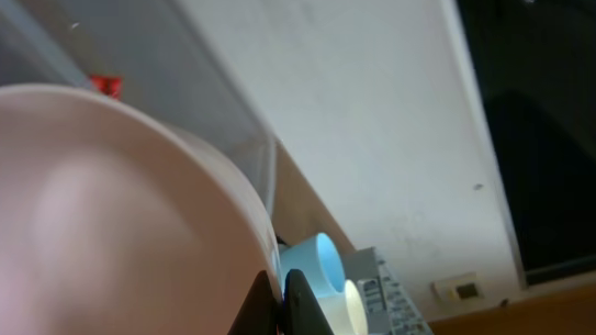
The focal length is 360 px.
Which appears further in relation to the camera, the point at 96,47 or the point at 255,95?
the point at 255,95

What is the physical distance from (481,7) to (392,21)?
0.141 m

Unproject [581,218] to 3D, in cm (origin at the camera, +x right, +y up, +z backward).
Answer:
(69.3, -12.4, -89.4)

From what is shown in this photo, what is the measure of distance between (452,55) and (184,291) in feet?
2.062

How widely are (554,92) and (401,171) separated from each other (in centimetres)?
31.5

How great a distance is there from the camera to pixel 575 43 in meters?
0.619

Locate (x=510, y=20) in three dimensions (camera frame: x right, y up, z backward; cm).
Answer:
(34.9, 24.2, -59.0)

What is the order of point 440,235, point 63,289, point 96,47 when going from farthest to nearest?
point 440,235 > point 96,47 > point 63,289

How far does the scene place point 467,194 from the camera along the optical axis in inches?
32.82

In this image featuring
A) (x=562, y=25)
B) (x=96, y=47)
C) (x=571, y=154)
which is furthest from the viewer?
(x=571, y=154)

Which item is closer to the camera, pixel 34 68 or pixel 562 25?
pixel 34 68

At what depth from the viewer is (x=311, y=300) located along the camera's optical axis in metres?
0.076

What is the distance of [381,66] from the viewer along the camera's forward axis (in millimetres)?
631

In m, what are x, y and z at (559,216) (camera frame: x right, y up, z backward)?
(0.638, -0.121, -0.891)

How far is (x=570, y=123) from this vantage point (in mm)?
720

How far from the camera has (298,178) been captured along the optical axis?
29.09 inches

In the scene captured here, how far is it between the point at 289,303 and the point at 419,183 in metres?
0.784

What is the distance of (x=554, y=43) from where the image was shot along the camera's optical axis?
61.7 cm

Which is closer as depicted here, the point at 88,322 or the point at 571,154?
the point at 88,322

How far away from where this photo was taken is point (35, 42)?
0.274 meters

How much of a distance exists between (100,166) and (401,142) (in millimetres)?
676

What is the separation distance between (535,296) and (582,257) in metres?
0.194

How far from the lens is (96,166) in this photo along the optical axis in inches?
4.83
